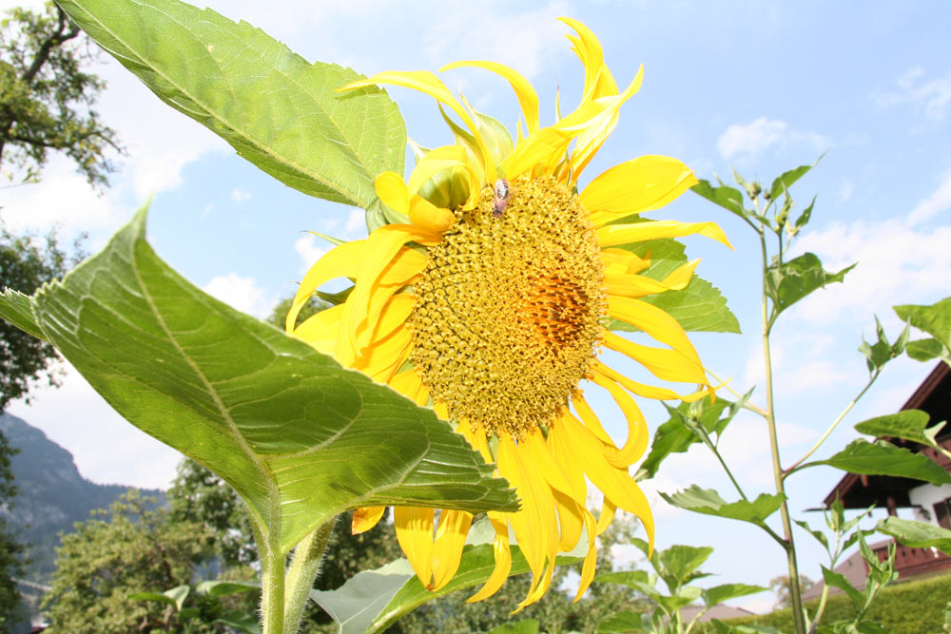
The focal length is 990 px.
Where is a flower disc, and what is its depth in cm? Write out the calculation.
Location: (511, 308)
Edge pixels: (478, 426), (545, 177)
Apparent size = sqrt((545 - 478)^2 + (426 - 177)^2) = 258 px
True size: about 10.8 cm
Distance = focal length * true size / apparent size = 990 * 10.8 / 258 = 41.4 cm
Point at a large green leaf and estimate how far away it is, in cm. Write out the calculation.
Location: (685, 300)
Edge pixels: (622, 244), (738, 332)
Apparent size = sqrt((738 - 622)^2 + (332 - 244)^2) = 146 px
True size: about 6.9 cm
Distance = focal length * true size / apparent size = 990 * 6.9 / 146 = 46.8 cm
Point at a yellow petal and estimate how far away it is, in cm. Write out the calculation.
Location: (433, 91)
Edge pixels: (381, 72), (494, 165)
Apparent size = sqrt((494 - 381)^2 + (165 - 72)^2) = 146 px
True size: about 5.4 cm
Distance = focal length * true size / apparent size = 990 * 5.4 / 146 = 36.6 cm
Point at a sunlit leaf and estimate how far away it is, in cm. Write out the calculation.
Location: (724, 507)
Edge pixels: (660, 495), (777, 509)
Apparent size = sqrt((777 - 660)^2 + (509 - 495)^2) = 118 px
True size: about 8.9 cm
Distance = focal length * true size / apparent size = 990 * 8.9 / 118 = 74.7 cm
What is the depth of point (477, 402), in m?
0.416
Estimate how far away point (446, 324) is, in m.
0.408
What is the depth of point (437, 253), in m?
0.406
